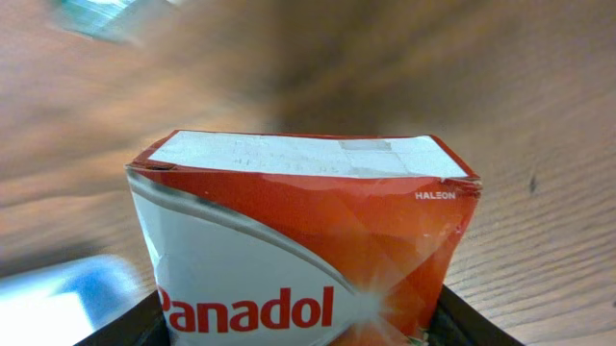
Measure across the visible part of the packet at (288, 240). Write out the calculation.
Real size ~ 6.2 cm
Edges: (145, 237), (456, 244)
Size in pixels = sqrt((456 - 145)**2 + (244 - 237)**2) = 311 px
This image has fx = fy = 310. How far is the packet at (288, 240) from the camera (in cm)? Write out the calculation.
Depth = focal length * real size / size in pixels = 310 * 6.2 / 311 = 6.2 cm
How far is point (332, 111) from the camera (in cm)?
15.1
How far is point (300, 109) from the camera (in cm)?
15.2
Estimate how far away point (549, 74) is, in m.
0.137
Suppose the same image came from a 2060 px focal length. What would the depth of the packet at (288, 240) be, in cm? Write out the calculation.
Depth = focal length * real size / size in pixels = 2060 * 6.2 / 311 = 41.1 cm
